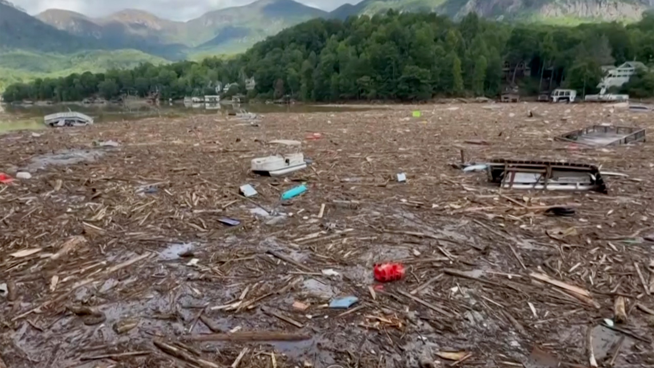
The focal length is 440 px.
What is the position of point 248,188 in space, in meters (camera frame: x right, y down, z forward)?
(-1.46, 0.08, 8.16)

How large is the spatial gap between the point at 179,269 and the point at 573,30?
304ft

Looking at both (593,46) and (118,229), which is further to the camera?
(593,46)

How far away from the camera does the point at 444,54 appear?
70.0 metres

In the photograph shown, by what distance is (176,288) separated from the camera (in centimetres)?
453

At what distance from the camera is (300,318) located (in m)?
3.91

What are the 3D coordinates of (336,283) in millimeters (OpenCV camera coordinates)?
(99, 1027, 4566)

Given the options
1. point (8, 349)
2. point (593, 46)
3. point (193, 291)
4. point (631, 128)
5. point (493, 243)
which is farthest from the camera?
point (593, 46)

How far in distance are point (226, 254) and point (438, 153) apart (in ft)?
27.1

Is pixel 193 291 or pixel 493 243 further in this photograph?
pixel 493 243

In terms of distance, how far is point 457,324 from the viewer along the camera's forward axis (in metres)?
3.79

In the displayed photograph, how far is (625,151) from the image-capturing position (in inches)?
476

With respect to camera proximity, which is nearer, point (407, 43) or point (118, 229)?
point (118, 229)

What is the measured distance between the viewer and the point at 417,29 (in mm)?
76688

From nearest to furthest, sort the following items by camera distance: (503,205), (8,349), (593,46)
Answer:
(8,349) → (503,205) → (593,46)

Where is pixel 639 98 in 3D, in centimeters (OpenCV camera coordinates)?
(3755, -1028, 5309)

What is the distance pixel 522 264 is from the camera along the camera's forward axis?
4.95 m

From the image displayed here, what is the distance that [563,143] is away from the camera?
13.8 metres

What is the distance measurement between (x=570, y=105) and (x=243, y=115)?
2773 centimetres

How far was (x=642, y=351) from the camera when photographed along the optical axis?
3.39 meters

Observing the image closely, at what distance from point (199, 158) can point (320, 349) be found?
9.41 m

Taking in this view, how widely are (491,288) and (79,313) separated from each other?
3.92 meters

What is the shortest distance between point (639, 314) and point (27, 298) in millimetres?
5736
